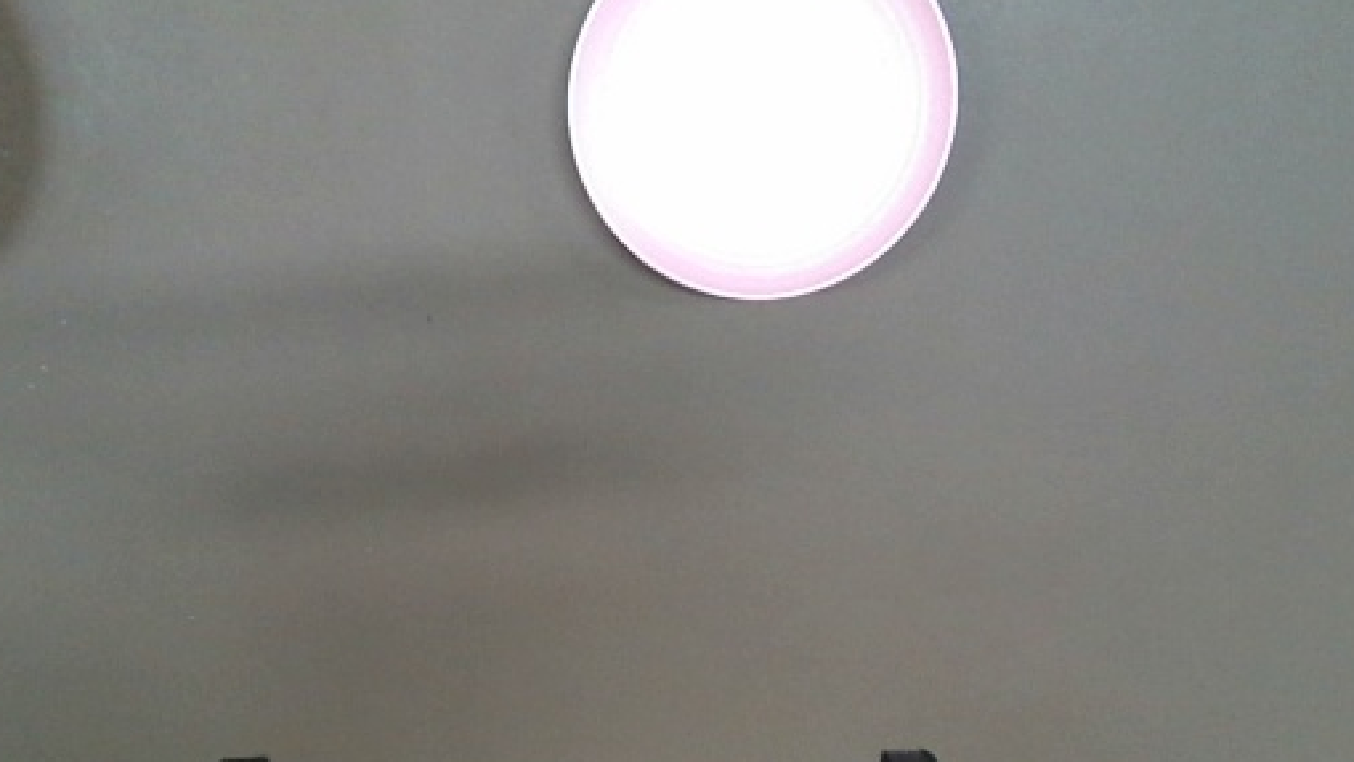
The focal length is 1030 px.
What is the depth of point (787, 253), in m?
0.55
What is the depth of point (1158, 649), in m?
0.61
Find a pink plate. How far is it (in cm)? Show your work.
Location: (765, 73)
Edge pixels: (569, 99), (957, 99)
Size in the image = 957 − 569 = 388 px
Physical size ≈ 19.8 cm
Distance = focal length × physical size / size in the image = 1030 × 19.8 / 388 = 52.6 cm
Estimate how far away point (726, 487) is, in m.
0.60
